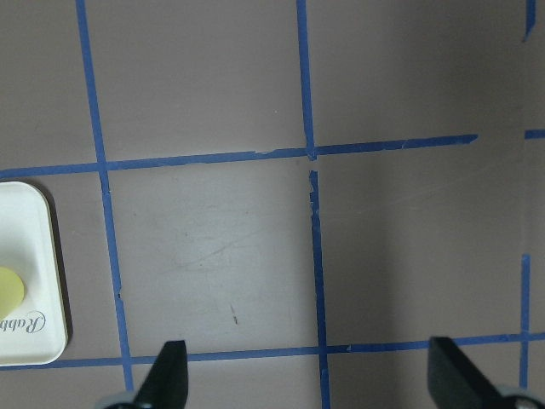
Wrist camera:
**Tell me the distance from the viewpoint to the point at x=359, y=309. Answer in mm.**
471 millimeters

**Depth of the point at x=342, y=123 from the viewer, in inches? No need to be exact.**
17 inches

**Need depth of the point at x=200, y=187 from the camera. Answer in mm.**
454 millimeters

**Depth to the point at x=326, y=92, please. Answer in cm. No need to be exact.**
44 centimeters

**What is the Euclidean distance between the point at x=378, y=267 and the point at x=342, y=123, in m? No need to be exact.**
0.17 meters

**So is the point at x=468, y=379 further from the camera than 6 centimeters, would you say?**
yes

